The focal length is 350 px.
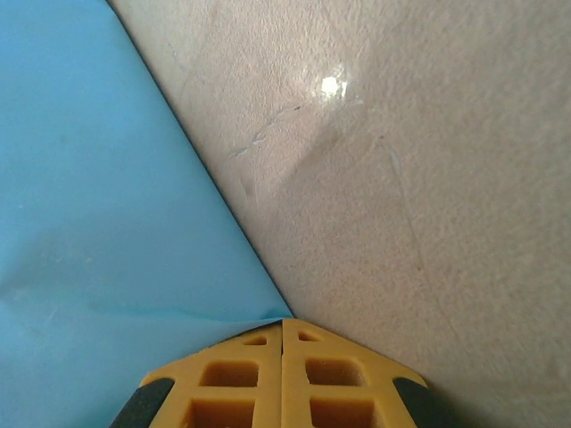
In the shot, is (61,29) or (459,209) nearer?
(459,209)

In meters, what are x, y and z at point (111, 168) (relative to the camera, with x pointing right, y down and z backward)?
(-0.051, -0.013, -0.104)

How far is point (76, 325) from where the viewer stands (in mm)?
83

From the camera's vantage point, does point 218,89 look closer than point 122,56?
Yes

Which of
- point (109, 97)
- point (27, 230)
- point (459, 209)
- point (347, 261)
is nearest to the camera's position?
point (459, 209)

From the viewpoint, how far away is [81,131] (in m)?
0.11

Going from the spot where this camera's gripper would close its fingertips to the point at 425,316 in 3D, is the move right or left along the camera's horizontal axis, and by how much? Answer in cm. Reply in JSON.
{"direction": "right", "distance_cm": 2.3}

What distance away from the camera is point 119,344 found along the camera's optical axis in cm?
8.1

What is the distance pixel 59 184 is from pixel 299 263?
0.240 ft

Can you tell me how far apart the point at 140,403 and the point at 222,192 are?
65mm

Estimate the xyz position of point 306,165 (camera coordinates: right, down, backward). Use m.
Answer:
(0.005, -0.010, -0.073)

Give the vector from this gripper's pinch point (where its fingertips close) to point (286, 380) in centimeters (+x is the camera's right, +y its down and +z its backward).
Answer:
(0.0, -0.3, 3.0)

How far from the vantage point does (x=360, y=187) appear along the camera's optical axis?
0.06 m

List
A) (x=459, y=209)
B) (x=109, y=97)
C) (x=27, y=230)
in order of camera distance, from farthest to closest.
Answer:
(x=109, y=97) > (x=27, y=230) > (x=459, y=209)

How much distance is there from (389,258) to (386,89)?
0.093ft

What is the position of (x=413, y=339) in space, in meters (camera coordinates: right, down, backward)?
(0.023, 0.023, -0.063)

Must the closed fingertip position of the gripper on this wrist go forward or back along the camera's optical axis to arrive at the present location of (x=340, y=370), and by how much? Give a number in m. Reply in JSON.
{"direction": "back", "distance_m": 0.021}

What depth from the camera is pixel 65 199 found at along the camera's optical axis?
0.10 m

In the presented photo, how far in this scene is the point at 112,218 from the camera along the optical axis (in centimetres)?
9.6

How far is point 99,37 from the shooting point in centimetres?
12.8

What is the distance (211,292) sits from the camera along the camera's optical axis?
0.09 m

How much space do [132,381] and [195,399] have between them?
2.7 centimetres

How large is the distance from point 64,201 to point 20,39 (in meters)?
0.07

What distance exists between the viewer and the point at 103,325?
83 millimetres

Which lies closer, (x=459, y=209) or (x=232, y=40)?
(x=459, y=209)

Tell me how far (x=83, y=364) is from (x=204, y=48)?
83 mm

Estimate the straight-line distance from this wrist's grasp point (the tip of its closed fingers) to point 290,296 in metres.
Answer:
0.01
